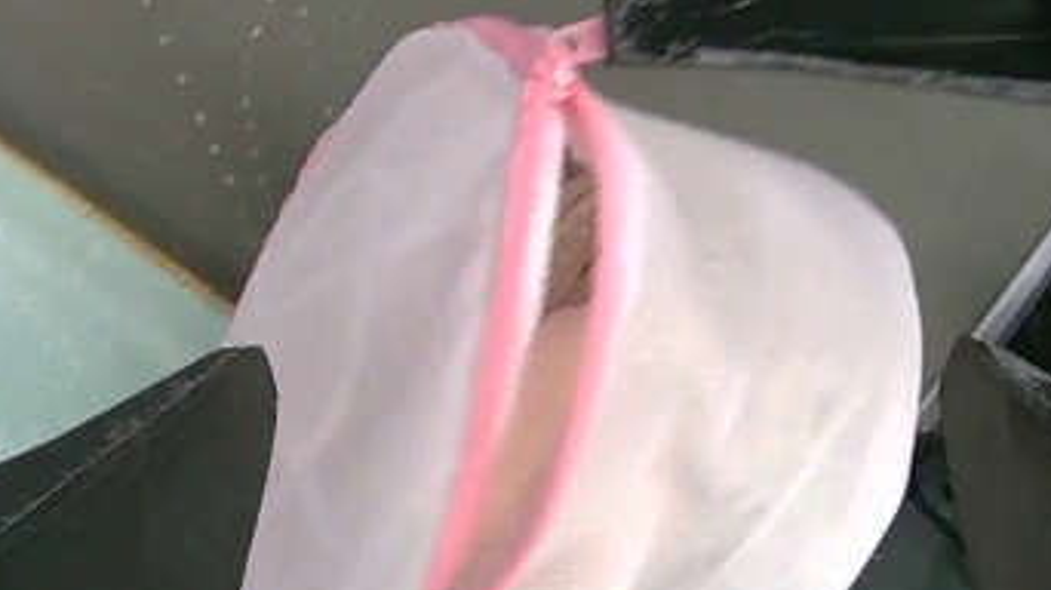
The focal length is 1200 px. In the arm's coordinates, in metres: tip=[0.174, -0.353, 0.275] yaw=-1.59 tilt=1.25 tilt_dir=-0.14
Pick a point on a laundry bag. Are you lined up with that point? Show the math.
Laundry bag: at (594, 342)
Spot straight below the gripper: (476, 456)
Gap right in the picture ≈ 0.021 m
Gap up in the picture ≈ 0.021 m
Picture right, in the arm's axes = (cos(yaw), sin(yaw)) = (cos(-1.59), sin(-1.59)) = (-0.019, -1.000)
Picture up, in the arm's axes = (-sin(yaw), cos(yaw)) = (1.000, -0.019)
Move = gap right × picture right + gap up × picture up = 0.021 × (-0.019, -1.000) + 0.021 × (1.000, -0.019) = (0.021, -0.021) m
New position = tip + move = (0.174, -0.353) + (0.021, -0.021) = (0.195, -0.374) m
Distance to move = √(0.021² + (-0.021)²) = 0.030 m
Lined up (within 0.02 m)? 0.030 ≥ 0.02, so no
